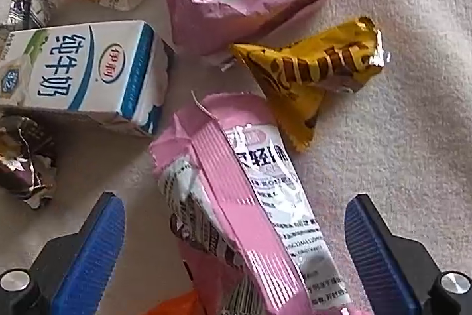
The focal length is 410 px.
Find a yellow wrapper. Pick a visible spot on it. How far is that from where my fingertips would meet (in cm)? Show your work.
Where the fingertips would meet: at (237, 213), depth ≈ 12.9 cm
Yellow wrapper: at (316, 67), depth ≈ 15.6 cm
Ahead = object depth − fingertip depth = 15.6 − 12.9 = 2.7 cm
Right of the fingertips ≈ 3.1 cm
Down from the fingertips ≈ -4.9 cm
Distance = √(ahead² + right² + down²) = √(2.7² + 3.1² + (-4.9)²) = 6.4 cm
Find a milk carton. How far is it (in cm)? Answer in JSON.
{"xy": [84, 77], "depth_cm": 19.7}
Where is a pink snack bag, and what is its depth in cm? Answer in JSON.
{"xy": [256, 251], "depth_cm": 11.8}
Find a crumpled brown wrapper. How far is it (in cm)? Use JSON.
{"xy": [21, 161], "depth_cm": 20.2}
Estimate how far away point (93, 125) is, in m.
0.214
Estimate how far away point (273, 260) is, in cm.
11.6
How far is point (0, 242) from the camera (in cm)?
22.2
